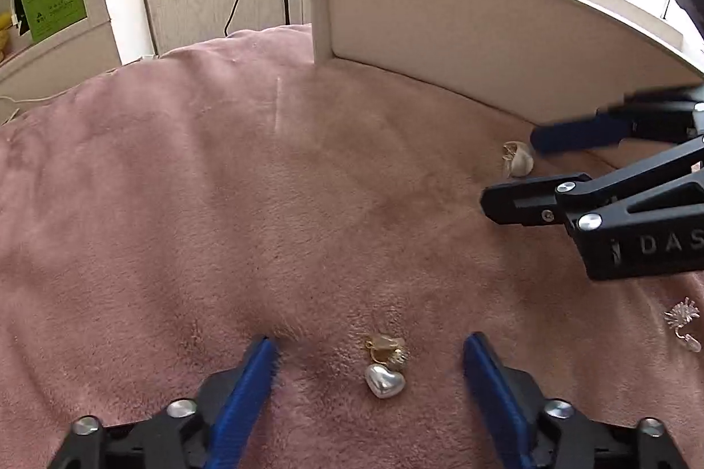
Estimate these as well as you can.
**Question:** Suppose the robot picks up the heart-shaped pearl earring at (385,379), then the shell earring at (518,158). Which way does its hand move between the picks, right or left?
**Answer:** Right

**Question:** Suppose the heart-shaped pearl earring at (385,379) got nudged directly away from the shell earring at (518,158). Would it move to the left or right in the image?
**Answer:** Left

**Question:** Consider two claims. First: the heart-shaped pearl earring at (385,379) is farther from the lens than the shell earring at (518,158). Second: the shell earring at (518,158) is farther from the lens than the heart-shaped pearl earring at (385,379). Which one is wrong, the first claim or the second claim?
**Answer:** The first claim

**Question:** With fake shallow focus locked on the nearest part of the scene, which of the shell earring at (518,158) or the heart-shaped pearl earring at (385,379) would look crisper?
**Answer:** The heart-shaped pearl earring

